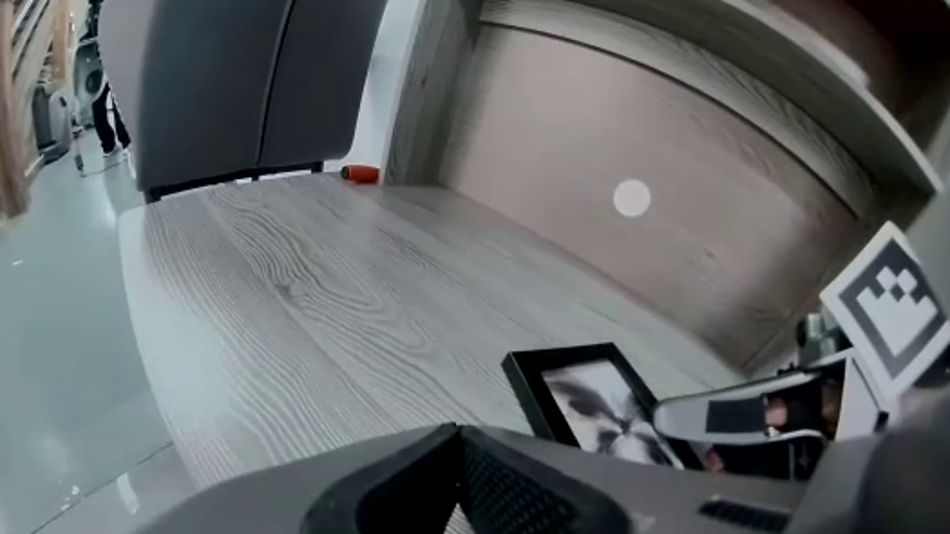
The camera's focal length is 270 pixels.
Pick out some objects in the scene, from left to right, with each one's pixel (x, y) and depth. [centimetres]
1. red object: [351, 172]; 34.5 cm
2. black picture frame: [525, 371]; 16.7 cm

